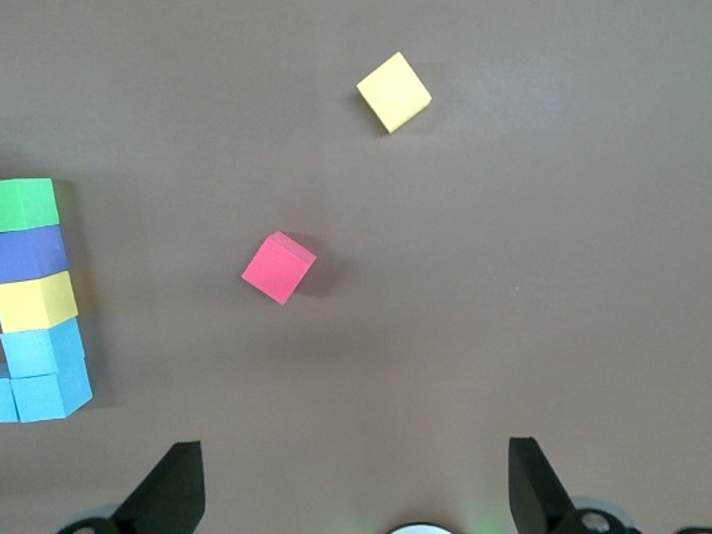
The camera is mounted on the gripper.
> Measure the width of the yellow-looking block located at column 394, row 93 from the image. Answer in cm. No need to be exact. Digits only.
6
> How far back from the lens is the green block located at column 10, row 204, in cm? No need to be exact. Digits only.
60
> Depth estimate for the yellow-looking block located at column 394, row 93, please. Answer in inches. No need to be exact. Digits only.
23
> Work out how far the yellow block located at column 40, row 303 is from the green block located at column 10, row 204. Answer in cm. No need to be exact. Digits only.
12
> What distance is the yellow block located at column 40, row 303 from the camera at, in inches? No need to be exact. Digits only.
25
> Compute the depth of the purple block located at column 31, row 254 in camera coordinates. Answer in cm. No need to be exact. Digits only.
62
